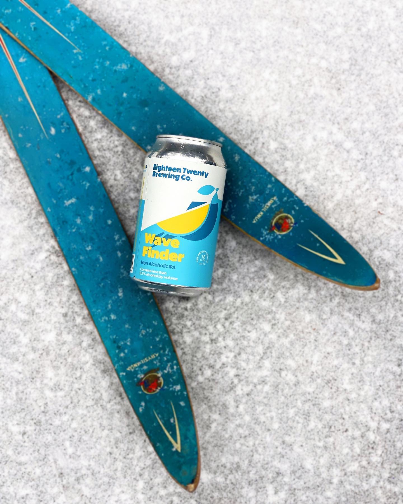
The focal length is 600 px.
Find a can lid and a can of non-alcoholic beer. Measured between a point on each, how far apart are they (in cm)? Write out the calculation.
Can lid: at (190, 138), depth ≈ 47.1 cm
Can of non-alcoholic beer: at (178, 216), depth ≈ 47.1 cm
Gap in the image plane ≈ 6.1 cm
Depth gap = 47.1 − 47.1 = 0.0 cm
Straight-line distance = √(gap in the image plane² + depth gap²) = √(6.1² + 0.0²) = 6.1 cm
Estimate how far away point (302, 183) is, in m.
0.536
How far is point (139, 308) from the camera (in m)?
0.523
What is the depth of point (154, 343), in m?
0.521
